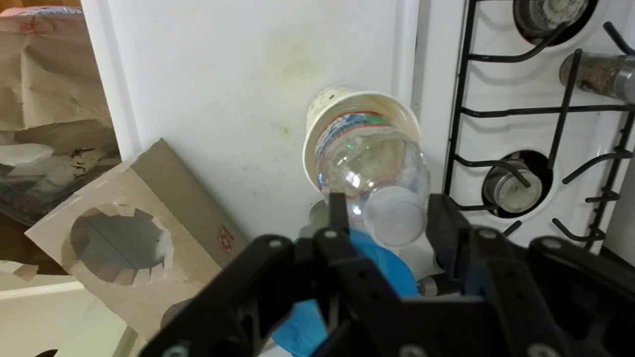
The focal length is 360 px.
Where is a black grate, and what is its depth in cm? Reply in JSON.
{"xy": [516, 110], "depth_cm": 39.7}
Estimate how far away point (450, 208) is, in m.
0.148
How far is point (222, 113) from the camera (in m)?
0.343
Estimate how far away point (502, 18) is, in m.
0.398
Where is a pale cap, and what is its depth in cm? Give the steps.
Location: (395, 217)
Edge pixels: (378, 188), (408, 244)
Apparent size = √((408 − 378)² + (244 − 188)²) = 64 px
Actual size ≈ 2.9 cm
Distance = focal length × actual size ÷ apparent size = 360 × 2.9 ÷ 64 = 16.3 cm
